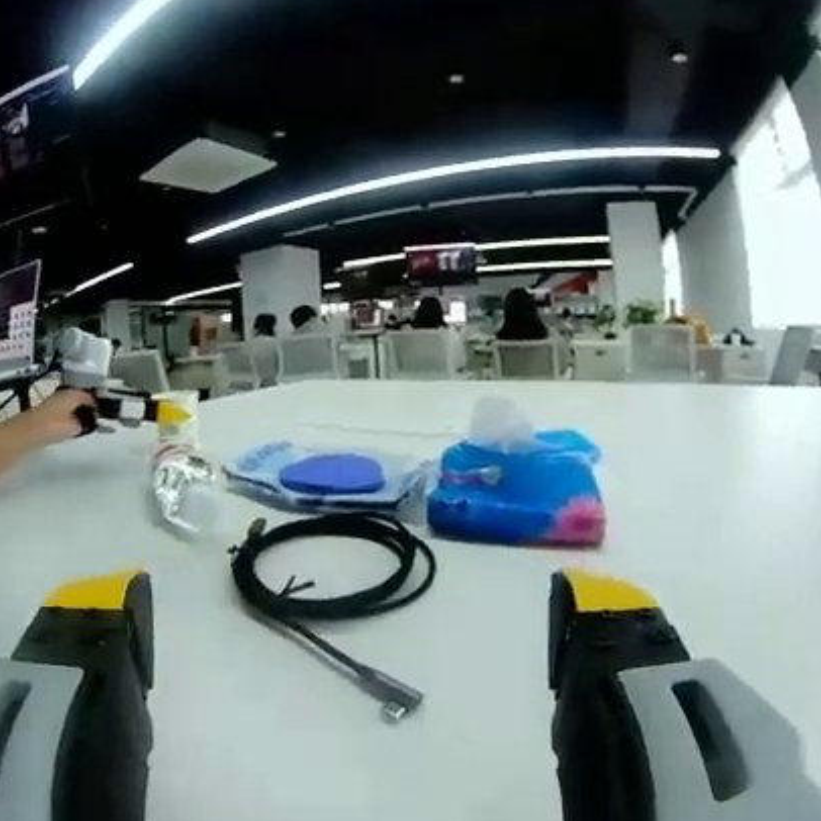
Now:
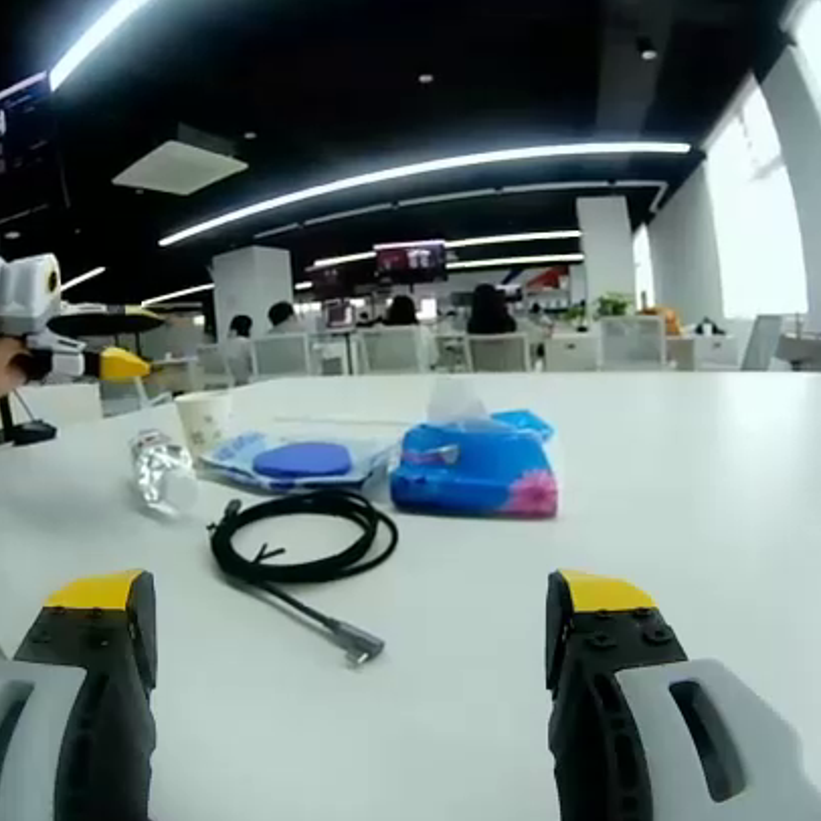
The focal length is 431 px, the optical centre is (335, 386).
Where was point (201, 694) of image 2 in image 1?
[219, 745]
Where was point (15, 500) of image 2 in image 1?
[28, 506]
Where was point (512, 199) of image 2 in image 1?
[542, 202]
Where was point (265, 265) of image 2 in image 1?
[294, 265]
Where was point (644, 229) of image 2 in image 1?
[673, 235]
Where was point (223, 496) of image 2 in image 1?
[247, 513]
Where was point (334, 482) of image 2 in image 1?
[366, 501]
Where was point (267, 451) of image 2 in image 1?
[295, 463]
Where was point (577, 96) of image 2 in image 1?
[605, 99]
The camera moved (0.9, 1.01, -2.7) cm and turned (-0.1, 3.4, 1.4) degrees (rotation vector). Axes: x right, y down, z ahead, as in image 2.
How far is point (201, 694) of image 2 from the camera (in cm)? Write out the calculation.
Same point in image 1: (219, 745)
Lens distortion: too large to triangulate
Estimated depth ~ 15.0 cm
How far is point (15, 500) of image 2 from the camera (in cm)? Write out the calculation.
Same point in image 1: (28, 506)
Lens distortion: too large to triangulate
Estimated depth ~ 39.0 cm
